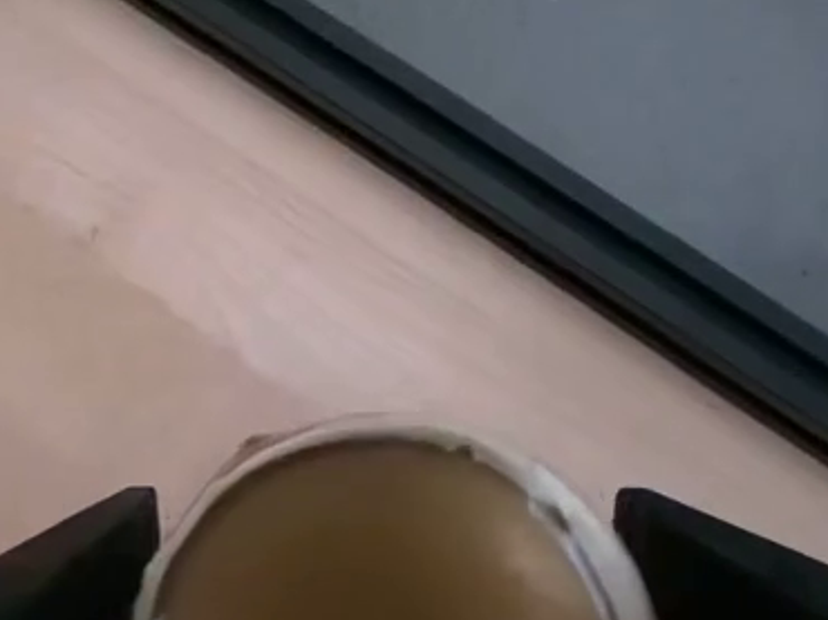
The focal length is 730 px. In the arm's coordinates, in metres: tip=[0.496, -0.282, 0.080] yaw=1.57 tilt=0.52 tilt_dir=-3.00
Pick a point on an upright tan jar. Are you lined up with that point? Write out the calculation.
Upright tan jar: pixel (392, 598)
Spot straight below the gripper: (388, 510)
Error right in the picture: about -0.001 m
Error up in the picture: about -0.008 m
Picture right, in the arm's axes = (cos(yaw), sin(yaw)) = (cos(1.57), sin(1.57)) = (0.001, 1.000)
Picture up, in the arm's axes = (-sin(yaw), cos(yaw)) = (-1.000, 0.001)
Move = error right * picture right + error up * picture up = -0.001 * (0.001, 1.000) + (-0.008) * (-1.000, 0.001) = (0.008, -0.001) m
Target = tip + move = (0.496, -0.282) + (0.008, -0.001) = (0.504, -0.283) m
Length of the move = sqrt(0.008^2 + (-0.001)^2) = 0.008 m
Lined up (within 0.02 m)? 0.008 < 0.02, so yes
